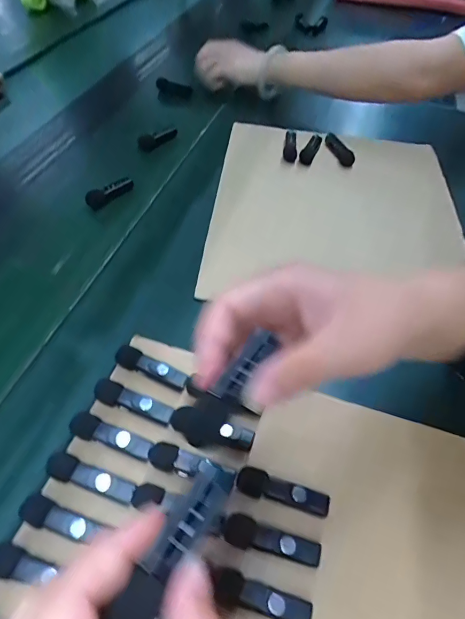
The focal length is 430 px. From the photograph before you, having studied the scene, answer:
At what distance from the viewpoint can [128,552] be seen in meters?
0.142

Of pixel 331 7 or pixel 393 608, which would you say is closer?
pixel 393 608

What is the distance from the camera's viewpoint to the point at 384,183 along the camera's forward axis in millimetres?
582

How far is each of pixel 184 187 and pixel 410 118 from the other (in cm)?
34.9

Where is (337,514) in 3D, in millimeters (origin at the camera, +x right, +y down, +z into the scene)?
(82, 161, 336)

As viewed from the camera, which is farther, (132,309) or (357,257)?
(357,257)

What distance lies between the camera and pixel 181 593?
0.464 feet

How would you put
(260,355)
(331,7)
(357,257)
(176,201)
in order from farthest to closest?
(331,7) → (357,257) → (176,201) → (260,355)

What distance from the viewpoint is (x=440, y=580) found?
0.308 m

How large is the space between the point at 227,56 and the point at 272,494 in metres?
0.624

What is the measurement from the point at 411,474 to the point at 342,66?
0.549 meters

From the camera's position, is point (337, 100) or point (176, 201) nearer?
point (176, 201)

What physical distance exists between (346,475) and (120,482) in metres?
0.172

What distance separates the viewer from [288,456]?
1.138 ft

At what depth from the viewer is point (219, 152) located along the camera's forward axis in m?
0.620

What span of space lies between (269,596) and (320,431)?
0.121 meters

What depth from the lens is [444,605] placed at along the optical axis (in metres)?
0.302

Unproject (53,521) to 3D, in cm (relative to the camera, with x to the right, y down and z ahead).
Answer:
(-11.8, 14.0, 28.2)

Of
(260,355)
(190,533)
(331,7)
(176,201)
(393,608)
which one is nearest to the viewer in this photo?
(190,533)

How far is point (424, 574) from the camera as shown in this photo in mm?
312

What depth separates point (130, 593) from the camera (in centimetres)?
14.0

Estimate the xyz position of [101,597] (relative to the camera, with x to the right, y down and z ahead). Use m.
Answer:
(-0.040, 0.088, 0.131)

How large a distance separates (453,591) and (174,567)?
10.24 inches
